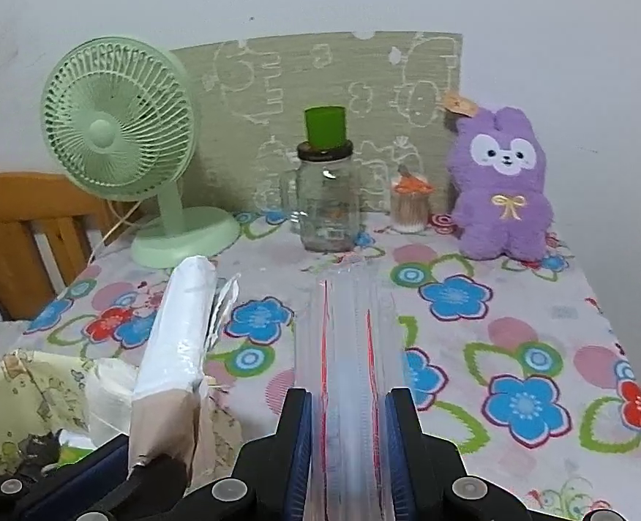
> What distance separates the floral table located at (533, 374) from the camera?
Approx. 0.376 meters.
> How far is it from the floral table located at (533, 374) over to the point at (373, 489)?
Approx. 0.331 meters.
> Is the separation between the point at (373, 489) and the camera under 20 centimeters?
Yes.
